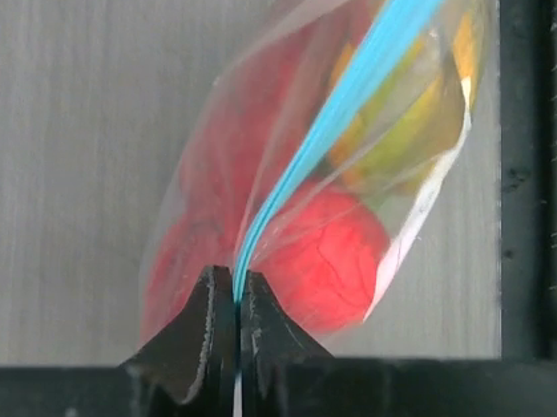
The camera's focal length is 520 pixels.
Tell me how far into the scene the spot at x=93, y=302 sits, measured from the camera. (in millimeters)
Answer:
approximately 335 millimeters
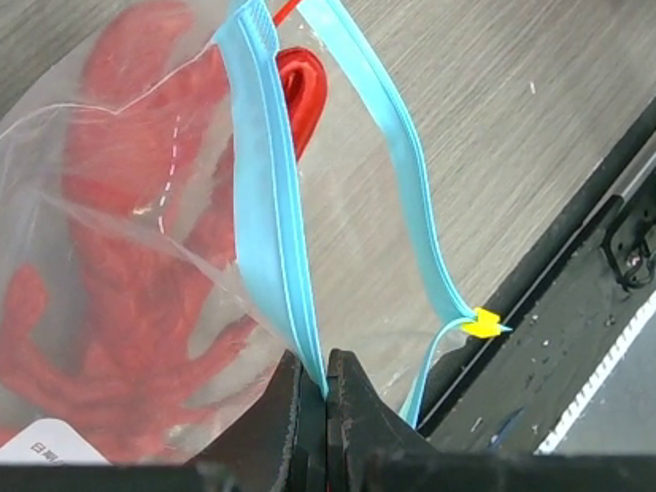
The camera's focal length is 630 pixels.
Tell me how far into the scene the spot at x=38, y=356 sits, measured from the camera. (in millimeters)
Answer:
approximately 298 millimeters
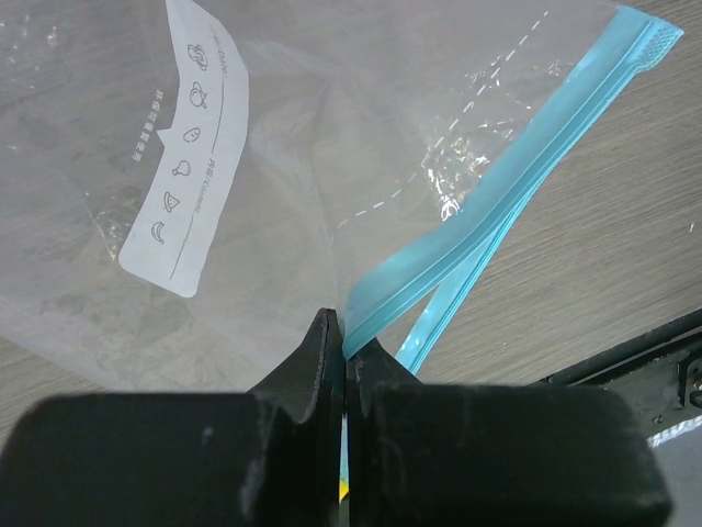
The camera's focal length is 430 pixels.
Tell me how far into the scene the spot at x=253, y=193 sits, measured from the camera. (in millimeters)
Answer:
approximately 270 millimeters
